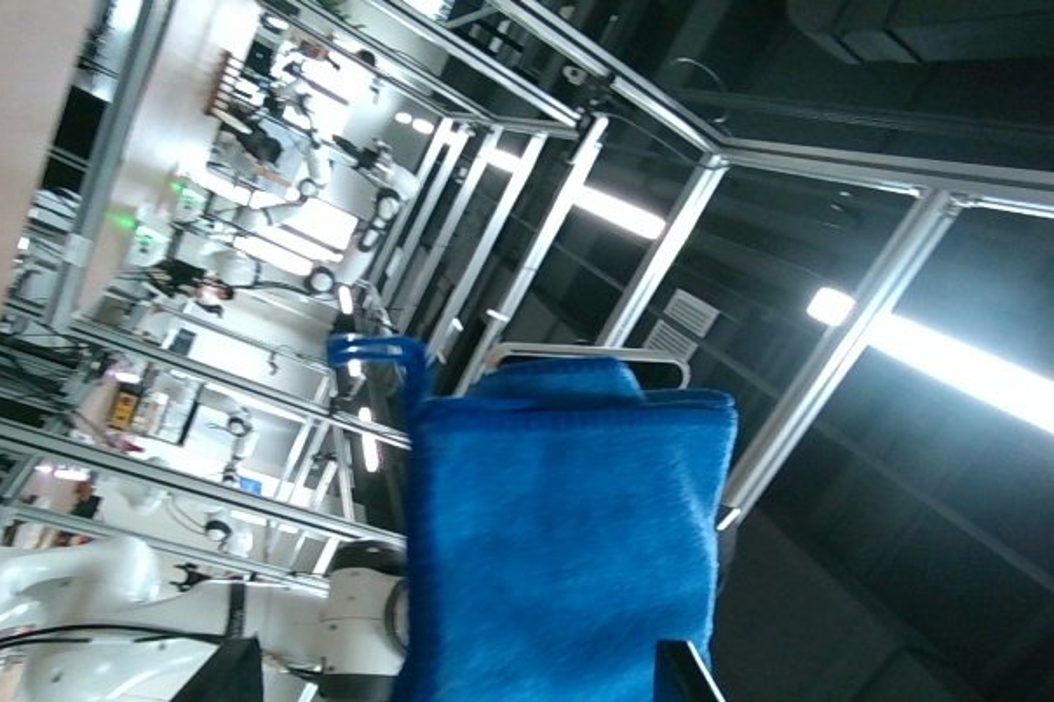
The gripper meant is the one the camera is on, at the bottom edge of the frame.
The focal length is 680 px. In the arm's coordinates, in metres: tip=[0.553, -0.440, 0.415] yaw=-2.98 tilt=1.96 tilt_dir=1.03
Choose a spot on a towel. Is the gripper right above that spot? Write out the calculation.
Towel: pixel (549, 594)
Going straight down, the gripper lands at: (459, 680)
Error right in the picture ≈ 0.014 m
Error up in the picture ≈ -0.021 m, ignoring height (the point only appears above the landing spot because of the viewpoint)
Picture right, in the arm's axes = (cos(yaw), sin(yaw)) = (cos(-2.98), sin(-2.98)) = (-0.987, -0.161)
Picture up, in the arm's axes = (-sin(yaw), cos(yaw)) = (0.161, -0.987)
Move = error right × picture right + error up × picture up = 0.014 × (-0.987, -0.161) + (-0.021) × (0.161, -0.987) = (-0.017, 0.018) m
Goal = tip + move = (0.553, -0.440) + (-0.017, 0.018) = (0.536, -0.422) m
Length of the move = √((-0.017)² + 0.018²) = 0.025 m
Lined up (within 0.02 m)? 0.025 ≥ 0.02, so no
